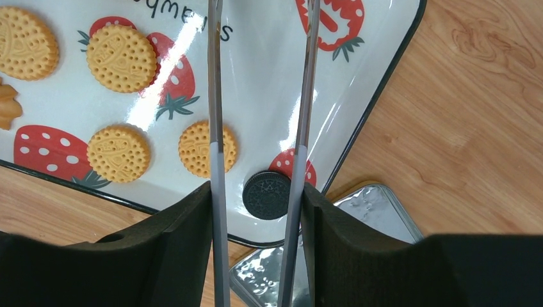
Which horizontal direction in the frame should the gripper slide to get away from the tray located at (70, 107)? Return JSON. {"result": "right"}
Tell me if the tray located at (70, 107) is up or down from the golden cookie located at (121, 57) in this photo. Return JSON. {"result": "down"}
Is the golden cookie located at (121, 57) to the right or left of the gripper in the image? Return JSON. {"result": "left"}
